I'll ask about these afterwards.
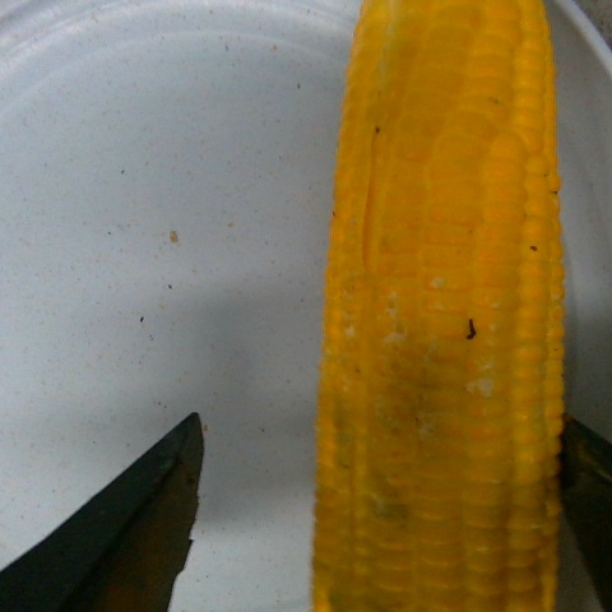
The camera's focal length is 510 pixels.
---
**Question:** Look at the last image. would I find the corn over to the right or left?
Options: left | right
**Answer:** right

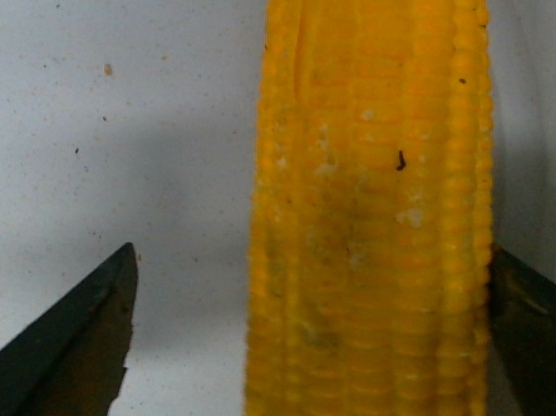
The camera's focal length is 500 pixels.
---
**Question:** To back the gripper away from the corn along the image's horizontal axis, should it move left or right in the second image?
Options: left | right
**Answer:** left

